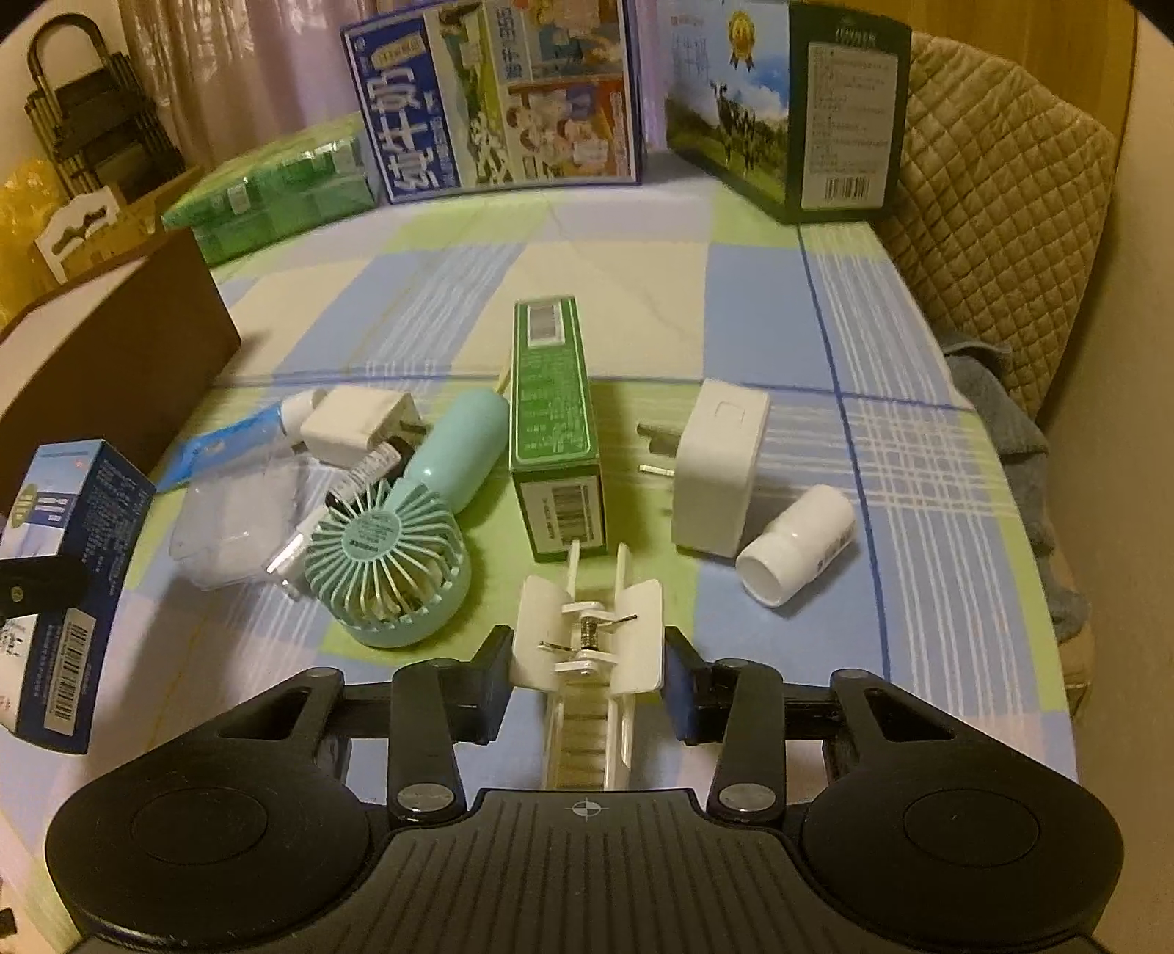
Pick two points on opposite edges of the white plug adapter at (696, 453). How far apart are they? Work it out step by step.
Physical size ≈ 6.5 cm
Edge pixels: (676, 544), (713, 379)
Size in pixels = √((713 − 676)² + (544 − 379)²) = 169 px
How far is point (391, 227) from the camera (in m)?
0.477
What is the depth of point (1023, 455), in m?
0.501
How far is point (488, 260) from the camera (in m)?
0.399
